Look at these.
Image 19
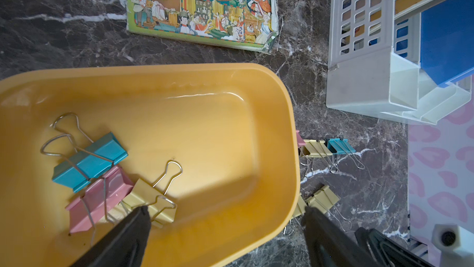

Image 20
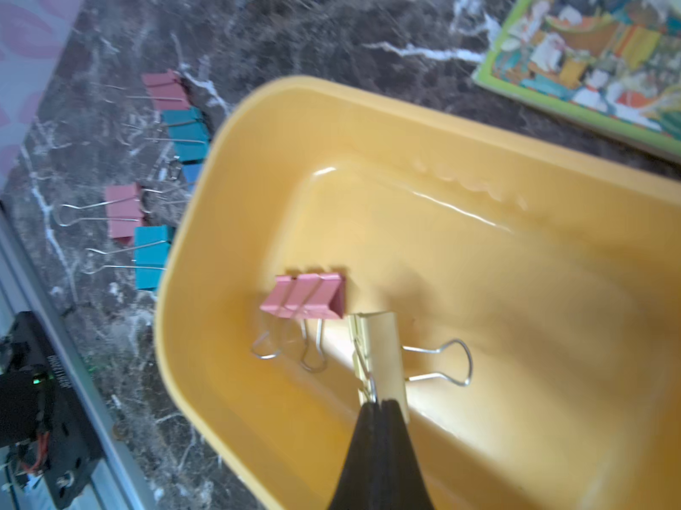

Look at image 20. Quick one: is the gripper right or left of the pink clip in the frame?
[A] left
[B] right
B
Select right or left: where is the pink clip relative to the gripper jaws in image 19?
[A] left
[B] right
A
